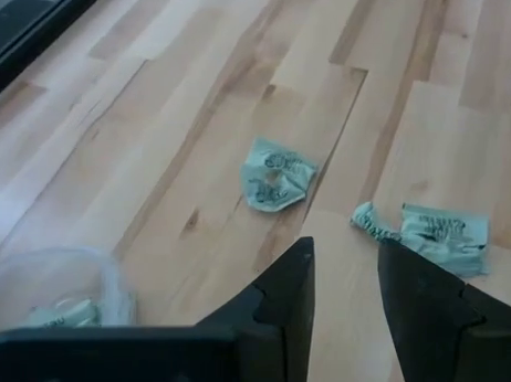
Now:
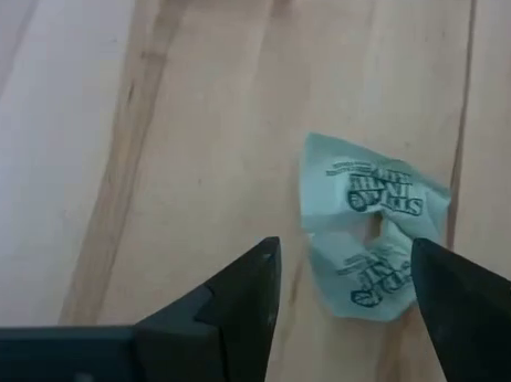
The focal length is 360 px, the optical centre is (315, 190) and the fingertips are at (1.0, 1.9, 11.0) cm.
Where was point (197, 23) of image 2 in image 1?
[231, 100]
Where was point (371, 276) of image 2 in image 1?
[265, 188]
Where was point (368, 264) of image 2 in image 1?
[267, 185]
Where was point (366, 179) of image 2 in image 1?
[277, 157]
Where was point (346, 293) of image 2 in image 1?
[254, 194]
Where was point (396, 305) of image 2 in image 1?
[276, 205]
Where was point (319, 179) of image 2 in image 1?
[256, 155]
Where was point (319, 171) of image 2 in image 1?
[257, 153]
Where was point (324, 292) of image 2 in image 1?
[244, 192]
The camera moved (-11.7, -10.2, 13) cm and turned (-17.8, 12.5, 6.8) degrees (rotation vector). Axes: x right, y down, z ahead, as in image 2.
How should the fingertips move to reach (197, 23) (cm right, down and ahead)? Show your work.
In image 1: (231, 100)
Lens distortion: small
With the camera's turn undone = (231, 100) rotated by (17.8, -12.5, -6.8) degrees = (101, -30)
Shift in x = 101 - 197 = -96 px
Pixels from centre = 101 - 315 = -214 px
Depth = (focal length · move right - pixels from centre · move ahead) / shift = (360 · (-11.7) - (-214) · 13) / (-96) = (-4212 - (-2782)) / (-96) = -1430 / (-96) = 14.9 cm
Right of the camera = (x - centre x) · depth / focal length = (197 - 315) · 14.9 / 360 = -4.9 cm
Down from the camera = (y - centre y) · depth / focal length = (23 - 190) · 14.9 / 360 = -6.9 cm
Offset = (right, down, depth) - fingertips = (-4.9, -6.9, 14.9) - (1.0, 1.9, 11.0) = (-5.9, -8.8, 3.9) cm
Would closing now pinch that exact spot? no
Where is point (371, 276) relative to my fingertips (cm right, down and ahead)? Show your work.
In image 1: (265, 188)
Lens distortion: small
With the camera's turn undone = (265, 188) rotated by (17.8, -12.5, -6.8) degrees = (169, 80)
Shift in x = 169 - 371 = -202 px
Pixels from centre = 169 - 315 = -146 px
Depth = (focal length · move right - pixels from centre · move ahead) / shift = (360 · (-11.7) - (-146) · 13) / (-202) = (-4212 - (-1898)) / (-202) = -2314 / (-202) = 11.5 cm
Right of the camera = (x - centre x) · depth / focal length = (371 - 315) · 11.5 / 360 = 1.8 cm
Down from the camera = (y - centre y) · depth / focal length = (276 - 190) · 11.5 / 360 = 2.7 cm
Offset = (right, down, depth) - fingertips = (1.8, 2.7, 11.5) - (1.0, 1.9, 11.0) = (0.8, 0.8, 0.5) cm
Would closing now pinch that exact spot? yes
